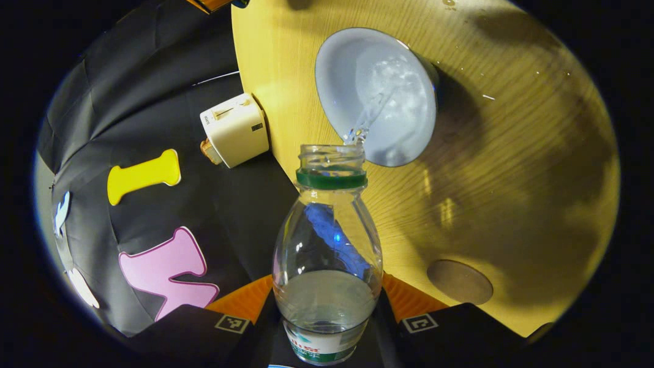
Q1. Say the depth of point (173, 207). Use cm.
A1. approx. 40.0 cm

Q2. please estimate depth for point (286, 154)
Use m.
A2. approx. 0.472 m

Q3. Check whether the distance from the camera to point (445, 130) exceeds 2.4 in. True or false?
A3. true

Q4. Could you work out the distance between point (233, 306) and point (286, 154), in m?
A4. approx. 0.429 m

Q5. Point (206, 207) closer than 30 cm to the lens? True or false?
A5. false

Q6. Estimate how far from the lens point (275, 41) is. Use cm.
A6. approx. 21.6 cm

